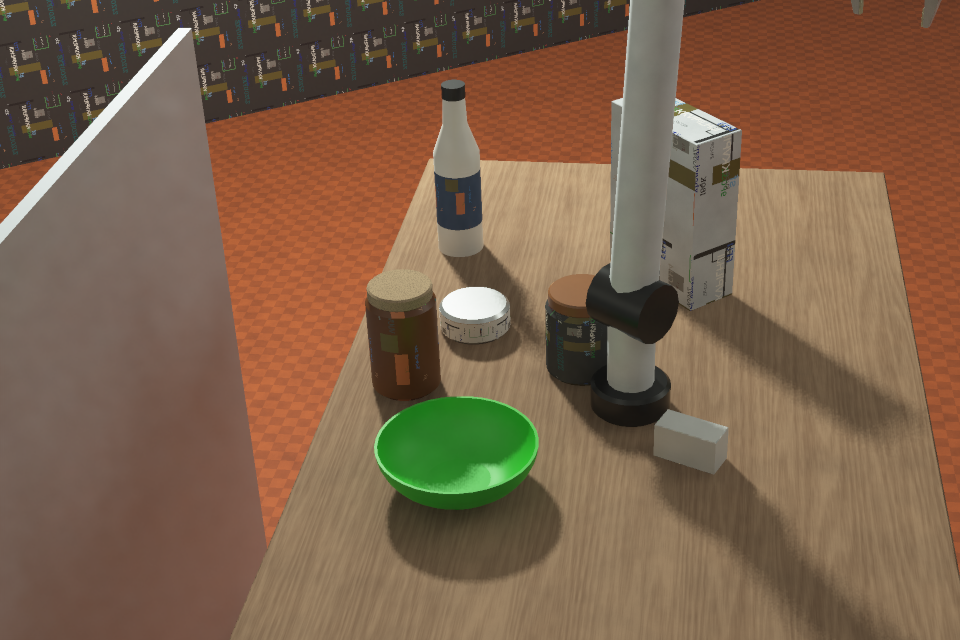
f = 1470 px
[request] How far back from the lens is the bottle @ (457,177) (centimeters)?
[reply] 188 cm
[request] What depth would a depth sensor at the camera report for the bowl @ (456,451) (centimeters)?
[reply] 157 cm
[request] between point (279,539) and point (226,420) which is further from camera
[reply] point (226,420)
[request] depth of the box @ (690,441)
[centimeters]
[reply] 152 cm
[request] Which is nearer in depth, point (577,269) or point (407,363)?
[reply] point (407,363)
[request] For point (98,348) and point (439,483), whose distance to the camera is larger?
[reply] point (98,348)
[request] I want to know how far the can @ (474,315) is from the camera. [centimeters]
[reply] 175 cm
[request] Quick one: depth of point (447,455) (centimeters)?
[reply] 156 cm
